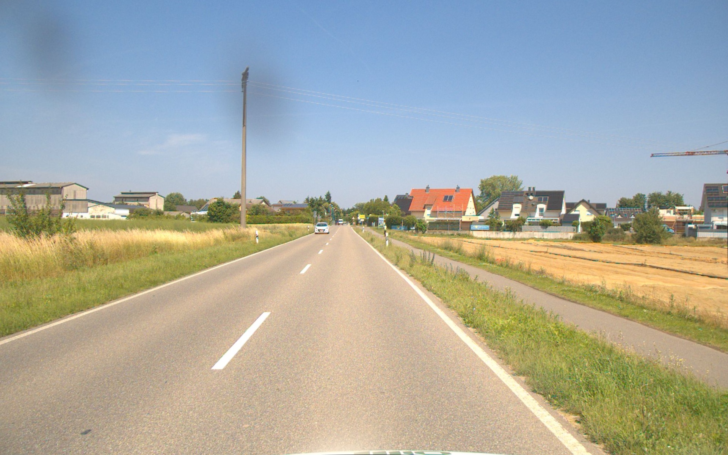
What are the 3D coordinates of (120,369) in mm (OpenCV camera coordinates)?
(-2623, 1458, 6444)

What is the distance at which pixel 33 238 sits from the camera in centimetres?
1947

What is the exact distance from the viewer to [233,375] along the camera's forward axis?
6.20 metres

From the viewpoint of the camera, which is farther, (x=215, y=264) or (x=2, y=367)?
(x=215, y=264)

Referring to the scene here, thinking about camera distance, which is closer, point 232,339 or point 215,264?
point 232,339

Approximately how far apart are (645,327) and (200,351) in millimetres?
9502

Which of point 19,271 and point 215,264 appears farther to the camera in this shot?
point 215,264

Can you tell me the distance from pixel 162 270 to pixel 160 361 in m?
12.3

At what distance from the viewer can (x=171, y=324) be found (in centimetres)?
922

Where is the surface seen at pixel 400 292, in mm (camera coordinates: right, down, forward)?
(703, 1503, 14163)

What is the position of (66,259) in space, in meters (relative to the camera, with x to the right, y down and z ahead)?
(-8.82, 0.98, 17.79)

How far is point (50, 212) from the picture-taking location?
19.8 m

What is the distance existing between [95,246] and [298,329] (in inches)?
559

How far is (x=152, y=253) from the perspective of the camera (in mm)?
25570

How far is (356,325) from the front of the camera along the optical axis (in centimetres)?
926

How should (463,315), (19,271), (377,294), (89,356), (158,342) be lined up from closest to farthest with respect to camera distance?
(89,356), (158,342), (463,315), (377,294), (19,271)

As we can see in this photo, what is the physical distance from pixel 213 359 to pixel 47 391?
1.77 metres

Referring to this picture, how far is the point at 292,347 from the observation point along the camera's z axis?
7.57 meters

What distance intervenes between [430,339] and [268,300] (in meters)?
4.74

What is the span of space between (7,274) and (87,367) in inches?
408

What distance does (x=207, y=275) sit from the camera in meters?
17.7

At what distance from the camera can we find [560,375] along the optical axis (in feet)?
19.1

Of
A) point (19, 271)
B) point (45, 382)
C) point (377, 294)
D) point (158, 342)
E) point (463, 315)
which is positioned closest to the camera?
point (45, 382)
